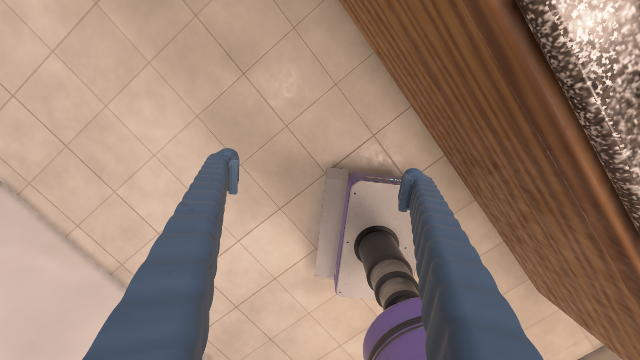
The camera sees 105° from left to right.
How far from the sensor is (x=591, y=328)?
104.8cm

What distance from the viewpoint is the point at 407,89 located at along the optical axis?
102.4 cm

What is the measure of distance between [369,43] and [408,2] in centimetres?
43.4

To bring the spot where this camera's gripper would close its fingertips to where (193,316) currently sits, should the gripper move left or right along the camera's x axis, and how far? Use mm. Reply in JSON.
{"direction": "left", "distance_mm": 34}

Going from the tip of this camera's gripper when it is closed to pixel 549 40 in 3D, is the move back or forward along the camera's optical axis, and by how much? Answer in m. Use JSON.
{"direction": "forward", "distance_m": 0.040}

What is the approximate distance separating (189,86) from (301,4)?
61.9 cm

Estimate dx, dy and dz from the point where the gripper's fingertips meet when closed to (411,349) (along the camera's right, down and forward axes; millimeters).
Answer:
(173, 325, 171)

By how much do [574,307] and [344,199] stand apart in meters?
1.066

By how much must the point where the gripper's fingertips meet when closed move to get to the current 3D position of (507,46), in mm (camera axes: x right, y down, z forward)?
(287, -201, 79)

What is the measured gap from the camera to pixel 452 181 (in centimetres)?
127.0

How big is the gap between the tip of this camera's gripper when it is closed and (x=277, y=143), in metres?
0.955

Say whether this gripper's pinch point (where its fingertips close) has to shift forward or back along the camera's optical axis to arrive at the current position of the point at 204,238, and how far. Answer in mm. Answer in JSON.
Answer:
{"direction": "back", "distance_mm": 199}

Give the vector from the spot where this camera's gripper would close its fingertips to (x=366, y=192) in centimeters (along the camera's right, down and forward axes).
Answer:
(19.2, 5.5, 73.0)

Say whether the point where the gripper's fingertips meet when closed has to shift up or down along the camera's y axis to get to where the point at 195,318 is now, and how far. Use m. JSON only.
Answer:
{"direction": "down", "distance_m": 0.041}

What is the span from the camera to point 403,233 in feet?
3.542

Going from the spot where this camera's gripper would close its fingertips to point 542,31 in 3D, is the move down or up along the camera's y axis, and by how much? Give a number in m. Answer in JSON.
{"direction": "up", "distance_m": 0.201}

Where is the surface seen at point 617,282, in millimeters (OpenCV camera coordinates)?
(791, 273, 664)

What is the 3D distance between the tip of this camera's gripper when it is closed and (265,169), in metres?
0.987

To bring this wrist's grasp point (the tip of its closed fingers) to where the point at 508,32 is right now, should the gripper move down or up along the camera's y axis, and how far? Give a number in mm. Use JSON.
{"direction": "up", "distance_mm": 214}

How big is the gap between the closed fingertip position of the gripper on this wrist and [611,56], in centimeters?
42.7
